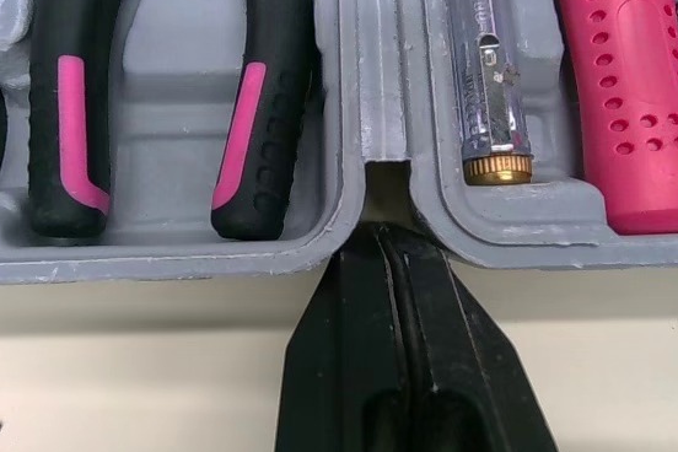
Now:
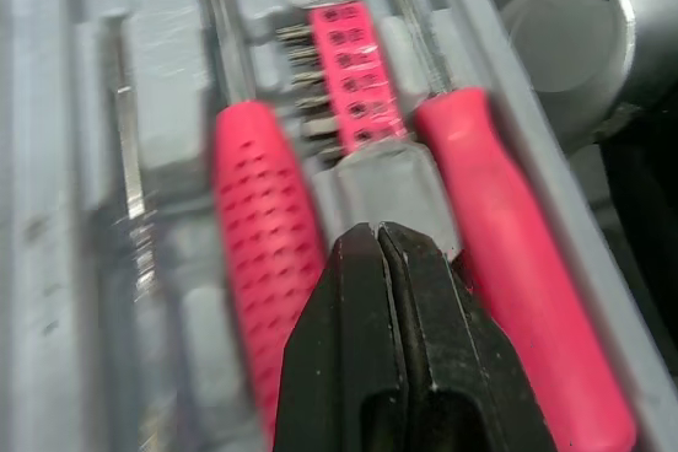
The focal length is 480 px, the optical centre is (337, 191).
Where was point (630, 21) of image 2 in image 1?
out of view
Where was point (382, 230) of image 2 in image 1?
on the gripper
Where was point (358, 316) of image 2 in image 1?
on the gripper
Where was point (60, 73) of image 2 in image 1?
out of view
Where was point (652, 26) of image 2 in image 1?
out of view
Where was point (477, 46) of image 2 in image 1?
out of view
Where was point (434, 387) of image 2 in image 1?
on the gripper
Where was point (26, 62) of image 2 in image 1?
out of view
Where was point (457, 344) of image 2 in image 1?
on the gripper
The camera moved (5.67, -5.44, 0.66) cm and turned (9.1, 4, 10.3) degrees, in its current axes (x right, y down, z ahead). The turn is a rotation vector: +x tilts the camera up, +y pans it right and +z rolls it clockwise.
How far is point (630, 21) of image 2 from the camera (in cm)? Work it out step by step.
Same point in image 1: out of view, so can't triangulate
Estimated depth ≈ 21.6 cm
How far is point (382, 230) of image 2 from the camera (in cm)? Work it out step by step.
Same point in image 1: it moves with the camera, so can't triangulate
Estimated depth ≈ 8.9 cm
